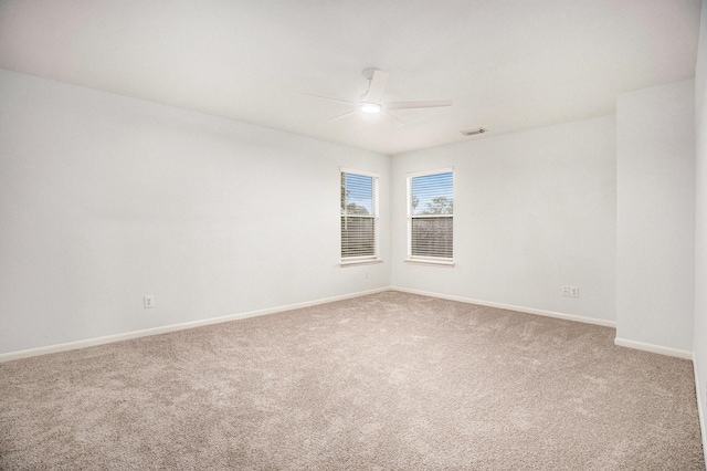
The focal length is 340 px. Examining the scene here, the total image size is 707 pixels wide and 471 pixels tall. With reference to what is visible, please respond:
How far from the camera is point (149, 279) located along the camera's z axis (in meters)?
3.84

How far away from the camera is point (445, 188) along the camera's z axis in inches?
231

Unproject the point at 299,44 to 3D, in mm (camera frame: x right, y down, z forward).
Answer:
(-403, -1435, 2578)

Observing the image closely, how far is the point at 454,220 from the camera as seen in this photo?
18.7ft

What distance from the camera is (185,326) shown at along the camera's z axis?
13.4 feet

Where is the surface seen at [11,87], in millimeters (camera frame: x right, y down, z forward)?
(-3085, -1331, 3090)

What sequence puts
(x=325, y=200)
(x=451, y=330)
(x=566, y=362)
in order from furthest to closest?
(x=325, y=200) > (x=451, y=330) > (x=566, y=362)

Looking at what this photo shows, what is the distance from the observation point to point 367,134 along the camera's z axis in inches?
200

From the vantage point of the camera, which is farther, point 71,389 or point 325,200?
point 325,200

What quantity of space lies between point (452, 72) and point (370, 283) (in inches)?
158

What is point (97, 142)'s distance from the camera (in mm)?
3521

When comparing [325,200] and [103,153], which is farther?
[325,200]

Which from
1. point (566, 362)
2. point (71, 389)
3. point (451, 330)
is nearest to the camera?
point (71, 389)

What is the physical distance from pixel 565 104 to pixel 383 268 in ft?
12.6

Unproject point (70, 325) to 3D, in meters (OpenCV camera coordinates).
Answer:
(-2.77, 0.88, 3.35)

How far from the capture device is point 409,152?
20.6 feet

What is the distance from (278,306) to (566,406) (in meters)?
3.65

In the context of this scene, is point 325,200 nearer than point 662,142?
No

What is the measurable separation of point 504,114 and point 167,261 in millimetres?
4380

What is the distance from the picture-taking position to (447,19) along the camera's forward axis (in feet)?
7.41

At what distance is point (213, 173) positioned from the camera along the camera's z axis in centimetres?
434

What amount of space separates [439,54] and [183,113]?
9.96 ft

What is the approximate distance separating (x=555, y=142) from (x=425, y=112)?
6.43 ft
